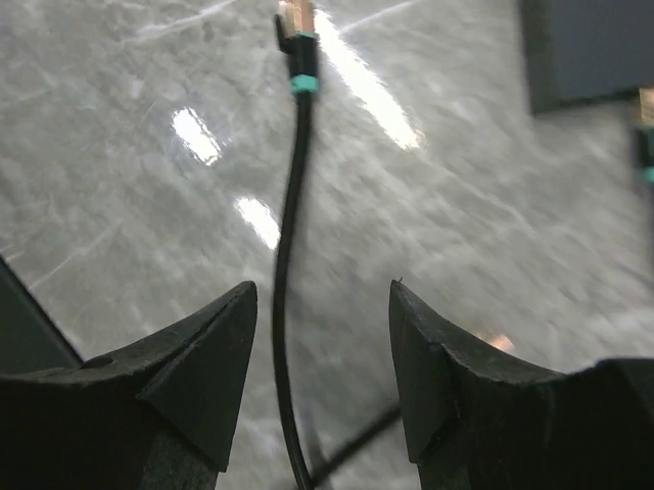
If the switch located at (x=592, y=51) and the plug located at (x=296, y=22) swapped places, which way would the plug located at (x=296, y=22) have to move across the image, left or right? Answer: right
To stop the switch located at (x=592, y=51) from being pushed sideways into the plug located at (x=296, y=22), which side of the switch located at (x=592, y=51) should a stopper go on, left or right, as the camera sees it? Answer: left
